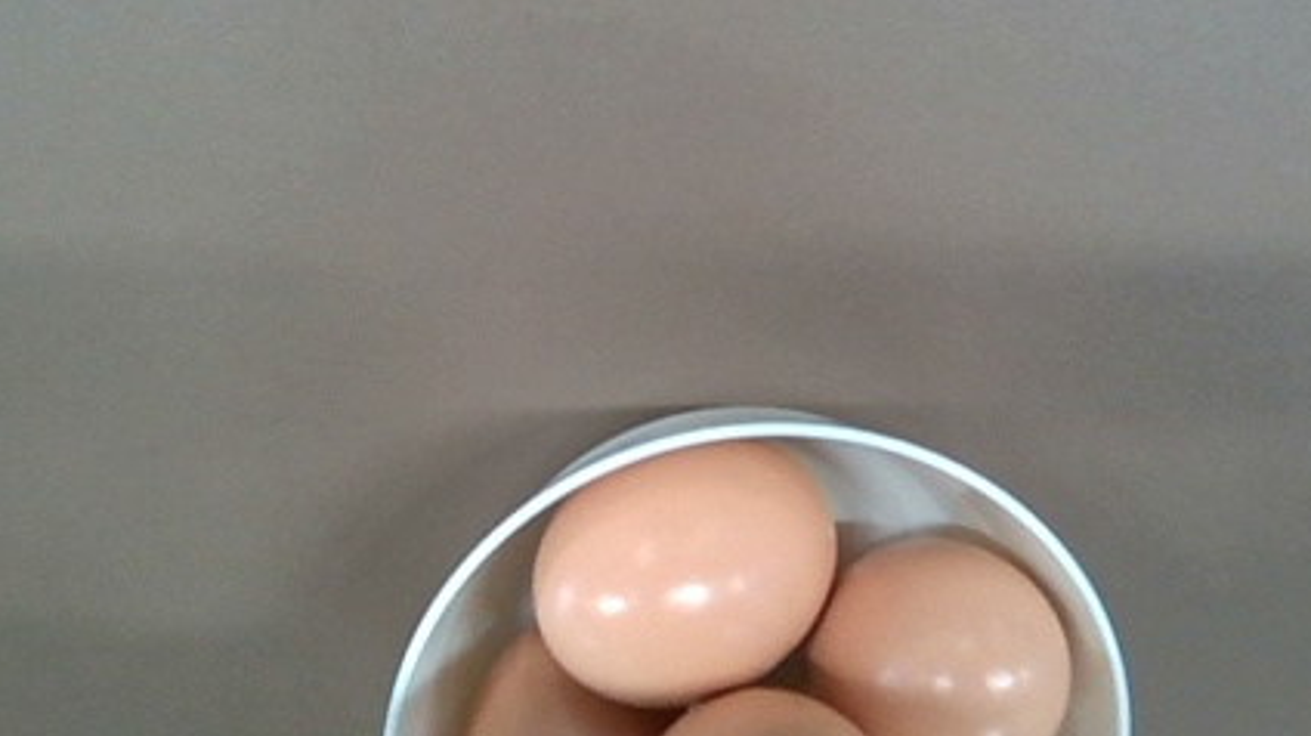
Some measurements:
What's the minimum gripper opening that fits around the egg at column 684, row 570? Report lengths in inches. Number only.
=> 1.9
